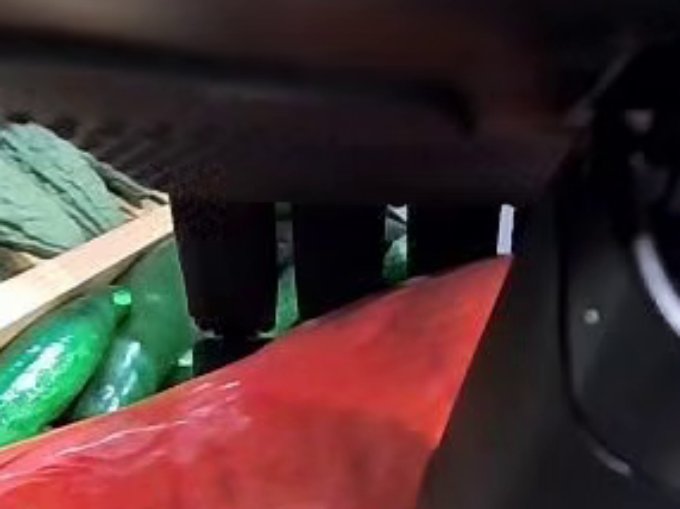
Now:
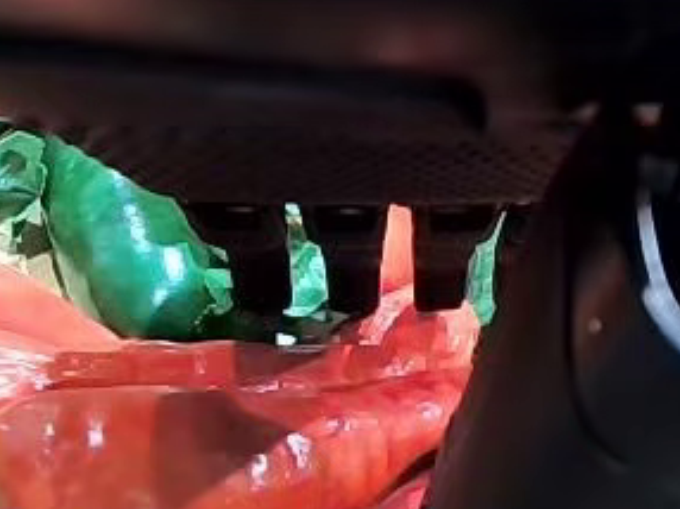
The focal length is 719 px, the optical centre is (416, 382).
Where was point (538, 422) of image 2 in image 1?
on the gripper
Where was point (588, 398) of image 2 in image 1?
on the gripper
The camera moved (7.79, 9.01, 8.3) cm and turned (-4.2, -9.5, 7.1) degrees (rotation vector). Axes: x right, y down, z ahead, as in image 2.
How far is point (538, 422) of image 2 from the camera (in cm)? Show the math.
In image 1: it moves with the camera, so can't triangulate
Depth by eye ≈ 5.5 cm
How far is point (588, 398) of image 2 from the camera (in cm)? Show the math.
In image 1: it moves with the camera, so can't triangulate
Depth by eye ≈ 5.1 cm
